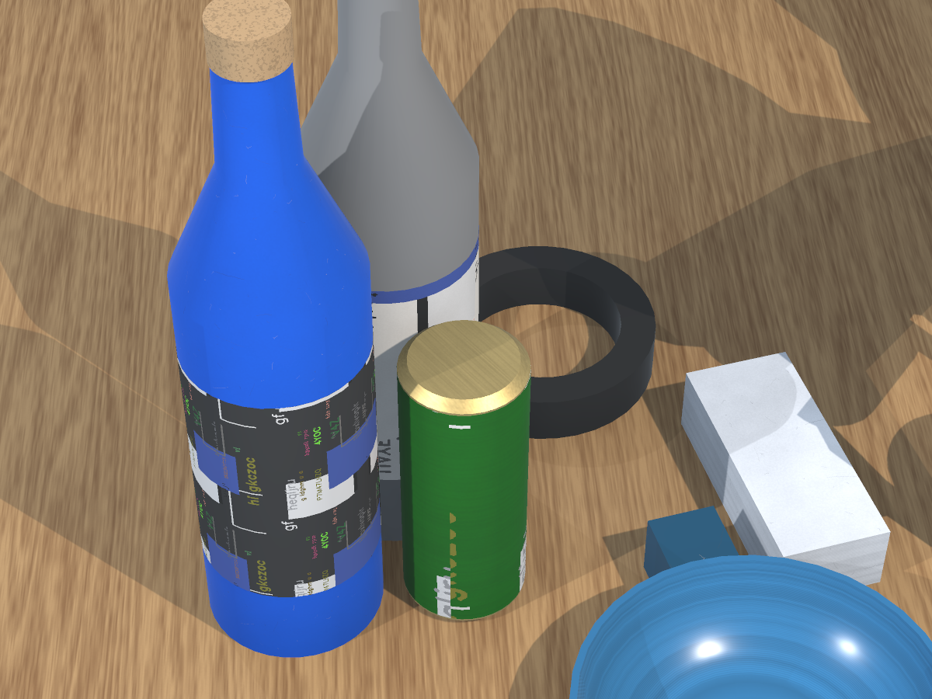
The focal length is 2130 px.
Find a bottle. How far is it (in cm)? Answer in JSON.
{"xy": [276, 362], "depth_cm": 78.1}
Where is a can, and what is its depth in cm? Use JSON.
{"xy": [464, 467], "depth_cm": 84.4}
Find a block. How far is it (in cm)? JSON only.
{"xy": [782, 468], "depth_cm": 93.5}
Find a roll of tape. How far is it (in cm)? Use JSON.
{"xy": [590, 297], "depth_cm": 104.4}
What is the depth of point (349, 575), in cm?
88.0
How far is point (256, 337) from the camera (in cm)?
77.2
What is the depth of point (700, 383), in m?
0.973
